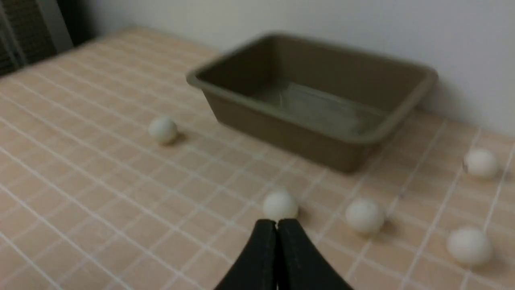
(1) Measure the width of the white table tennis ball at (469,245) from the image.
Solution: Around 3.7 centimetres, I'd say.
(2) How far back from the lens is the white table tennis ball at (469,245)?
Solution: Around 34.6 centimetres.
